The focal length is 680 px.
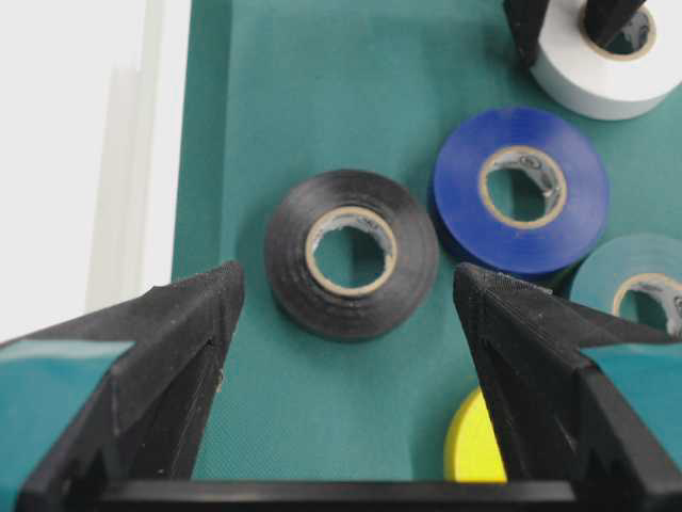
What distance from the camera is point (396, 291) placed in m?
0.270

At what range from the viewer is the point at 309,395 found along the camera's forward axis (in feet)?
0.891

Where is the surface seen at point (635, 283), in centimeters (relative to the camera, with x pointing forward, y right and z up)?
(27.9, 12.6, -1.3)

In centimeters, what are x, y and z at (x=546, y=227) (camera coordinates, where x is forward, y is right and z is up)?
(28.1, 8.9, 1.0)

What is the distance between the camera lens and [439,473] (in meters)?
0.266

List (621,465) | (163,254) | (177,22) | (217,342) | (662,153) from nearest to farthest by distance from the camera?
(621,465) < (217,342) < (163,254) < (177,22) < (662,153)

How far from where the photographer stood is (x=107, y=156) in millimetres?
292

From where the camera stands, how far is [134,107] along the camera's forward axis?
299 millimetres

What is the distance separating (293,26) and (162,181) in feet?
0.389

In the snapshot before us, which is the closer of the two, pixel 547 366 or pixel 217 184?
pixel 547 366

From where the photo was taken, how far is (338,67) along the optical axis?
0.317 metres

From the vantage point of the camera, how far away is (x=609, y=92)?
0.299 meters

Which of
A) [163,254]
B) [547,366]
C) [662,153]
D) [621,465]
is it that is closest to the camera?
[621,465]

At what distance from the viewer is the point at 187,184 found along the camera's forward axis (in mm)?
294

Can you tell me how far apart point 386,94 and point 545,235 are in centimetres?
9.7

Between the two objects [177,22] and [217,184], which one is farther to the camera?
[217,184]

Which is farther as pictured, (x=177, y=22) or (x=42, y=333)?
(x=177, y=22)

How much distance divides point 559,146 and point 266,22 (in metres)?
0.147

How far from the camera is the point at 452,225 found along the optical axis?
0.915ft

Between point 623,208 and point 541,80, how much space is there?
70 millimetres

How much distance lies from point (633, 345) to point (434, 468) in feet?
0.599

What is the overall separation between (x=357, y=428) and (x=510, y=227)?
4.05 inches

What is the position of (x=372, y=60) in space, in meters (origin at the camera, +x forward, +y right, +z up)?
(0.319, 0.020, 0.090)
